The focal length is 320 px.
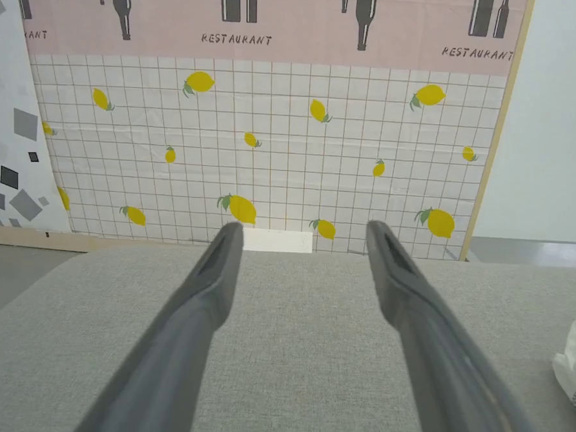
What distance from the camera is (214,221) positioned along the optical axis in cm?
100.4

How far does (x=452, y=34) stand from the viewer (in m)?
0.749

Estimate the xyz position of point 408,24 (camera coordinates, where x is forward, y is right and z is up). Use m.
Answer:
(0.748, 0.291, 0.466)

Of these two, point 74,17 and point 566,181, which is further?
point 566,181

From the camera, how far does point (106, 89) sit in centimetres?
85.9

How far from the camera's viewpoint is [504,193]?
1.082 meters

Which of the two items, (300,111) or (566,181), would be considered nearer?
(300,111)

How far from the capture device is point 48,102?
884 millimetres

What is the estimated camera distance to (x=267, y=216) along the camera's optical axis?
98.3 centimetres

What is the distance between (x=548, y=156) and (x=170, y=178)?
4.008ft

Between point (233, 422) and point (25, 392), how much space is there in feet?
0.550

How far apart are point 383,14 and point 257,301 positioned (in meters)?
0.749

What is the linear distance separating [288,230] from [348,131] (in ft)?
1.142

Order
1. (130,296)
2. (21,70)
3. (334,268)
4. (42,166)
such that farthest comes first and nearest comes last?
(42,166)
(21,70)
(334,268)
(130,296)

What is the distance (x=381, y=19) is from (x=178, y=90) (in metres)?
0.548

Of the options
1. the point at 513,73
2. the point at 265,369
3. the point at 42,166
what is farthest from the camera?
the point at 42,166

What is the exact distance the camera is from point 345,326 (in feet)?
1.022

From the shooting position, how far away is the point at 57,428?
0.216 meters

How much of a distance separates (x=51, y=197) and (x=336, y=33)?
995 millimetres

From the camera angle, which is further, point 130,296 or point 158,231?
point 158,231

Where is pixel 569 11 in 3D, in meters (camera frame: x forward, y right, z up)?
(0.842, 0.804, 0.584)

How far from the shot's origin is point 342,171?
0.907 metres

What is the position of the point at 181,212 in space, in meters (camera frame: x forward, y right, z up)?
(0.999, -0.335, 0.014)
